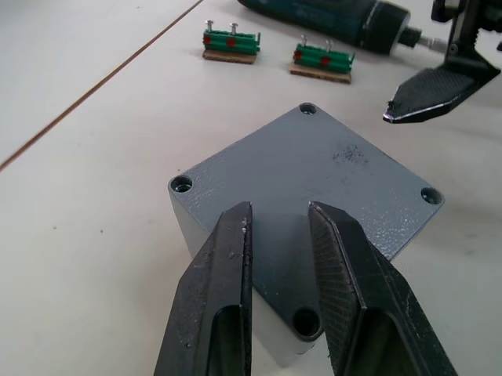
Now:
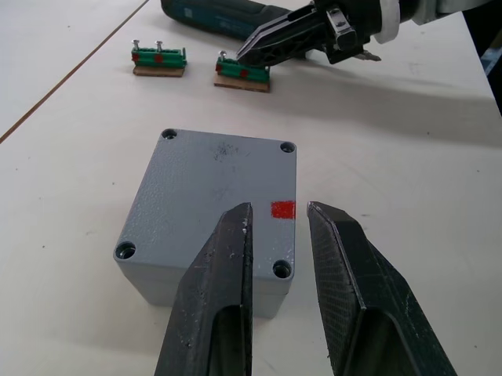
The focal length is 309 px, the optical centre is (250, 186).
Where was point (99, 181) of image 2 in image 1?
[163, 165]
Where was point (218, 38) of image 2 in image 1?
[292, 28]
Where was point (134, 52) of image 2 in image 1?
[206, 33]
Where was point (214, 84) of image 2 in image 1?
[290, 71]
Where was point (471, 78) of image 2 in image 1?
out of view
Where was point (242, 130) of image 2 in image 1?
hidden
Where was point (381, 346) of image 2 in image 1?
on the gripper
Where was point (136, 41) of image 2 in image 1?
[209, 22]
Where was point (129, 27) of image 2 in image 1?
[199, 11]
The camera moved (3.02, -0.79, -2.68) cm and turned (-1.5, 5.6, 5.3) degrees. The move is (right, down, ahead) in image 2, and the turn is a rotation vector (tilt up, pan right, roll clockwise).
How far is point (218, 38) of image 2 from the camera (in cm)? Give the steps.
Same point in image 1: (292, 28)
Lens distortion: small
With the camera's turn undone = (292, 28) rotated by (1.5, -5.6, -5.3) degrees = (247, 17)
Shift in x = 247 - 218 = 29 px
Pixels from centre = 247 - 250 = -3 px
Depth = (focal length * move right - pixels from centre * move ahead) / shift = (309 * 3.02 - (-3) * (-2.68)) / 29 = (933.18 - 8.04) / 29 = 925.14 / 29 = 31.9 cm
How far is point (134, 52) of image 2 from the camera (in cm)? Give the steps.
Same point in image 1: (206, 33)
Lens distortion: small
With the camera's turn undone = (206, 33) rotated by (1.5, -5.6, -5.3) degrees = (159, 26)
Shift in y = 26 - 52 = -26 px
Pixels from centre = 26 - 186 = -160 px
Depth = (focal length * move down - pixels from centre * move ahead) / shift = (309 * (-0.79) - (-160) * (-2.68)) / (-26) = (-244.11 - 428.8) / (-26) = -672.91 / (-26) = 25.9 cm
